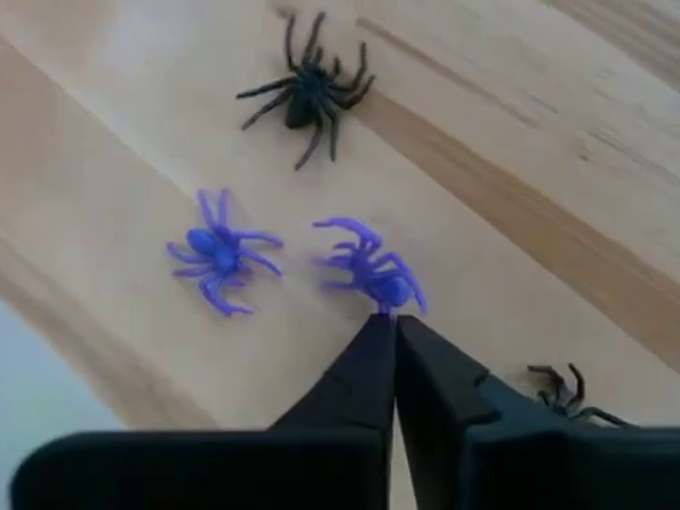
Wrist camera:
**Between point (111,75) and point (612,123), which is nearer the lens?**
Point (612,123).

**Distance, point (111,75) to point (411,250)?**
9.6 centimetres.

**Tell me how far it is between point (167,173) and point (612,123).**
10.9 centimetres.

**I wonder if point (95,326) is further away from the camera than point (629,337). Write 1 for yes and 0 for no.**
1

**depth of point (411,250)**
10.9 centimetres.

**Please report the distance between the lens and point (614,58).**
9.2 centimetres.

